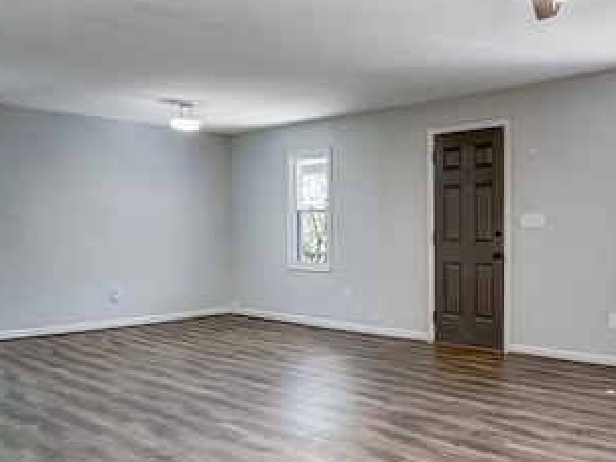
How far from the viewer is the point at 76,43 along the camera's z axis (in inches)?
196

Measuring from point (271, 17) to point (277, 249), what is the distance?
4.50 metres

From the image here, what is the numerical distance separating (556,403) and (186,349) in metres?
3.73

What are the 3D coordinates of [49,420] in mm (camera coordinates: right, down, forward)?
(-1483, 1127, 4245)

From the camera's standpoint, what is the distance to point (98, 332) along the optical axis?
7.71 metres

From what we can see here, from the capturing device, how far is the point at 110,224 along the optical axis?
8126mm

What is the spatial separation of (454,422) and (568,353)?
2015mm

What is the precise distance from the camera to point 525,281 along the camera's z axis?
553 centimetres

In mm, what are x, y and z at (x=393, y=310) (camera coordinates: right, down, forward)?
(932, 845, 6790)

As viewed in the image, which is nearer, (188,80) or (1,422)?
(1,422)

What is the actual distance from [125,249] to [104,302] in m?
0.65

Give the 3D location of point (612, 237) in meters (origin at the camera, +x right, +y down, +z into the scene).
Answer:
(2.49, 0.05, 4.86)

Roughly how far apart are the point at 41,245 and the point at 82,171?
922mm

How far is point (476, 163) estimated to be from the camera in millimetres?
5953

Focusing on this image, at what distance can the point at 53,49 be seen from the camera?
5.16 m

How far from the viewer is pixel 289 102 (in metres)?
6.74

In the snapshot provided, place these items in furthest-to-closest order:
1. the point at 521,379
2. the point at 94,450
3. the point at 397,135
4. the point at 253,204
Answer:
the point at 253,204
the point at 397,135
the point at 521,379
the point at 94,450

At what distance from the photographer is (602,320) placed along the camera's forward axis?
4924 millimetres

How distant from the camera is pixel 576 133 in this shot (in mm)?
5135

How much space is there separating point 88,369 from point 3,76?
2581 mm

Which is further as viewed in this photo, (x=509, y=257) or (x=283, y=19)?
(x=509, y=257)

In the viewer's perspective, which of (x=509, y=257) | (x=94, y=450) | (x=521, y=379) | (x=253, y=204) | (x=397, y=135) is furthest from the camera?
(x=253, y=204)

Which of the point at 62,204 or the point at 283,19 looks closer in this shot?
the point at 283,19
